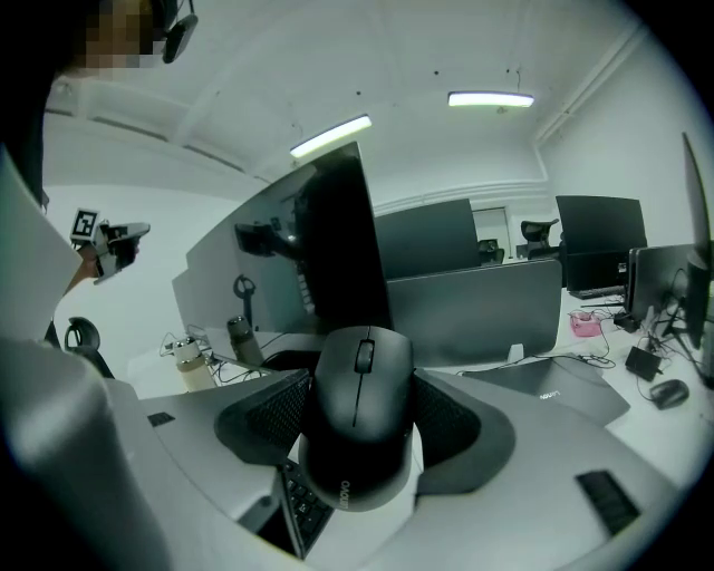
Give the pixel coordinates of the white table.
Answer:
(619, 390)

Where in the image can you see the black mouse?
(358,441)

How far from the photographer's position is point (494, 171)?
2202mm

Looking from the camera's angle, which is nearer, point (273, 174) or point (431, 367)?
point (431, 367)

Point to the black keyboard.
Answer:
(296,505)

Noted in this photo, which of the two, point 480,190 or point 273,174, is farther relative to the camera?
point 273,174

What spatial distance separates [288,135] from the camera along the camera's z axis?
6.911 ft

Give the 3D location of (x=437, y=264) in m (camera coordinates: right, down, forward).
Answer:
(0.267, -0.076, 0.548)

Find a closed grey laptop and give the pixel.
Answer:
(546, 394)

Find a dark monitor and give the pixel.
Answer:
(341, 251)

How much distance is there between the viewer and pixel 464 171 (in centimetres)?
242.1

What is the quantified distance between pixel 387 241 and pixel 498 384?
1.766 ft

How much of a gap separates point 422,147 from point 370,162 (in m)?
1.05

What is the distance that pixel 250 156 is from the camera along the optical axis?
232.4 centimetres

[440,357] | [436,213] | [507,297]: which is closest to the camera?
[507,297]

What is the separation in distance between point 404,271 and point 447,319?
24.7 centimetres

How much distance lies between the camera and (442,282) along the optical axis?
395mm

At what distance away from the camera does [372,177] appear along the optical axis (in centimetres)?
305.8

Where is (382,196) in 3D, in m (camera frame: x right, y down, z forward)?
(0.434, -1.790, 3.101)

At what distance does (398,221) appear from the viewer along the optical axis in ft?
1.87

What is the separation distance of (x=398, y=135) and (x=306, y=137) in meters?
1.63

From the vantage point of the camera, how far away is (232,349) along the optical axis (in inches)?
15.78
